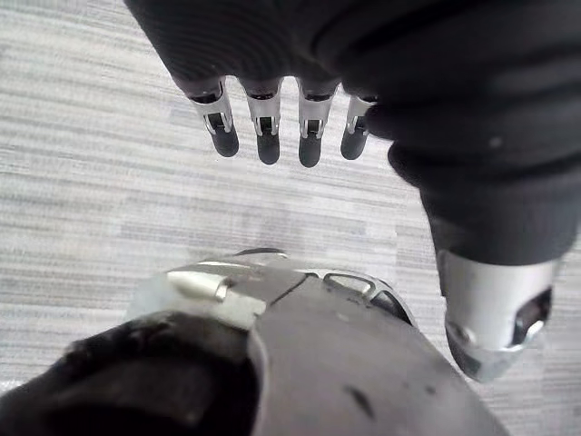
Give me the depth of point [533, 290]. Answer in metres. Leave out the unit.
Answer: 0.075
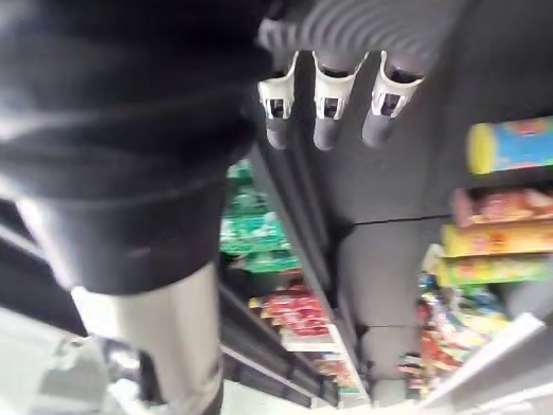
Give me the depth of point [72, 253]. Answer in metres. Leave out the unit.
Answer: 0.075
